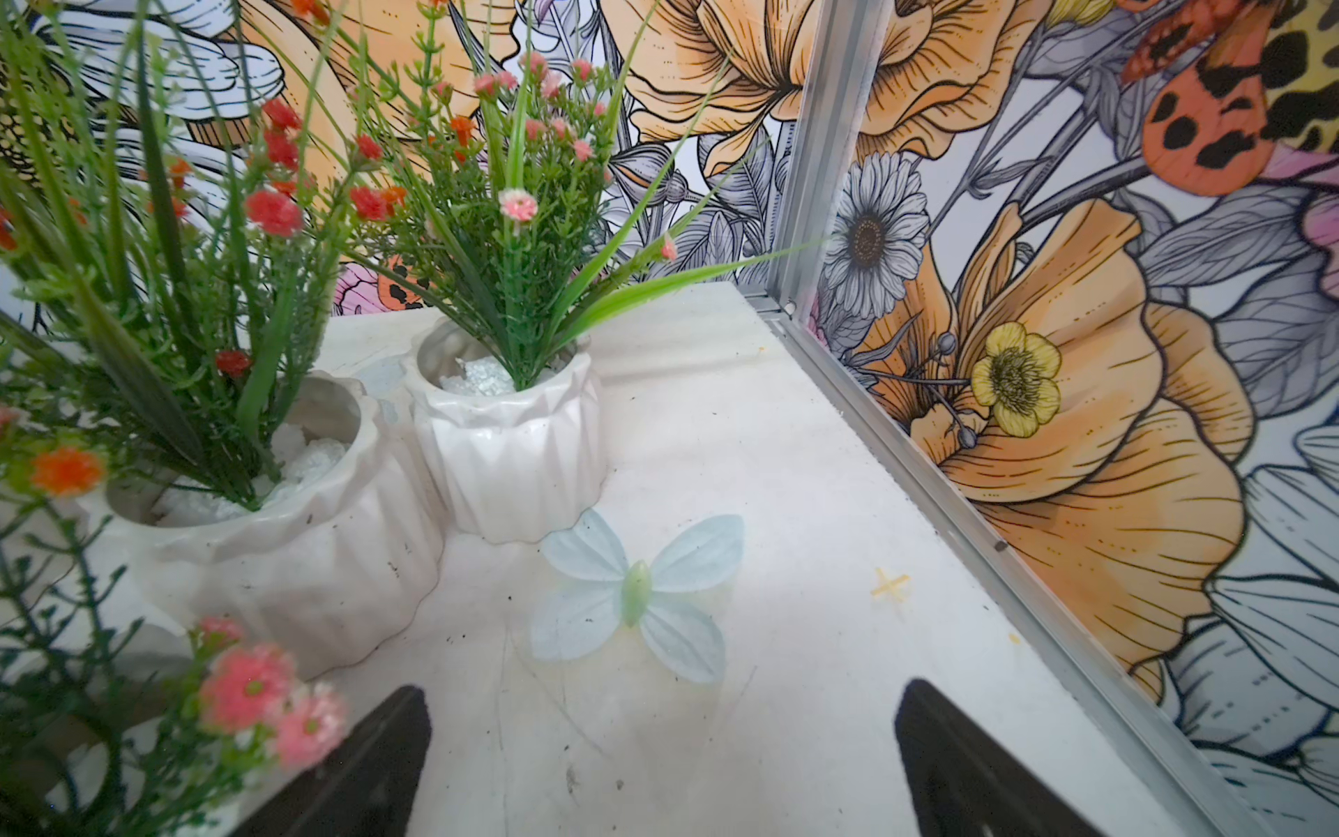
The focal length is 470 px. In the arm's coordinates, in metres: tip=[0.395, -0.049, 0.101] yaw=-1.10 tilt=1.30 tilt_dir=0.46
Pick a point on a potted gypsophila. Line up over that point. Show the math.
Potted gypsophila: at (174, 251)
Where the gripper would land: (652, 820)
Error right in the image ≈ -0.132 m
Error up in the image ≈ 0.086 m
Image right, in the arm's axes = (cos(yaw), sin(yaw)) = (cos(-1.10), sin(-1.10)) = (0.454, -0.891)
Image up, in the arm's axes = (-sin(yaw), cos(yaw)) = (0.891, 0.454)
Move = error right × image right + error up × image up = -0.132 × (0.454, -0.891) + 0.086 × (0.891, 0.454) = (0.017, 0.157) m
Goal = tip + move = (0.395, -0.049) + (0.017, 0.157) = (0.412, 0.108) m
Distance to move = √(0.017² + 0.157²) = 0.158 m
Lined up before the move (within 0.02 m)? 0.158 ≥ 0.02, so no
